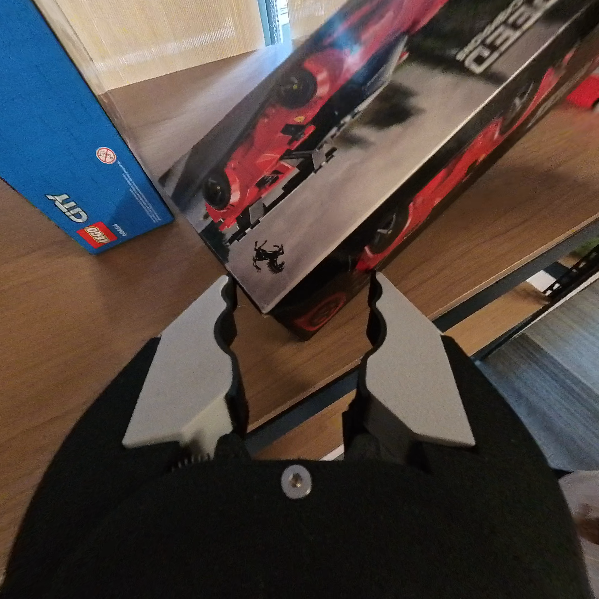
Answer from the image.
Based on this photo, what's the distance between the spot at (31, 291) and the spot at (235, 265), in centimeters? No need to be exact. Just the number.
20

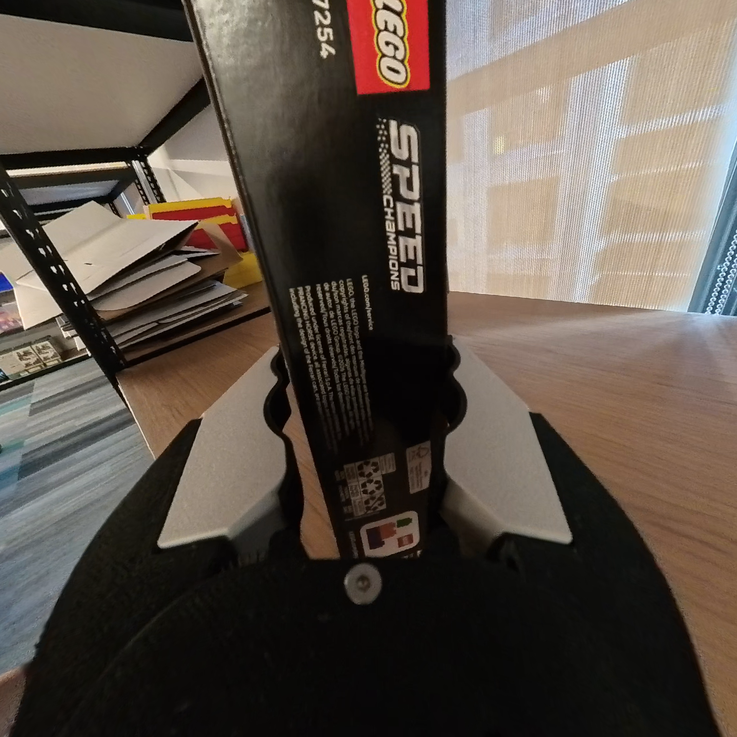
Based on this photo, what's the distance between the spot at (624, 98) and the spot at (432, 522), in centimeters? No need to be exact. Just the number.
56

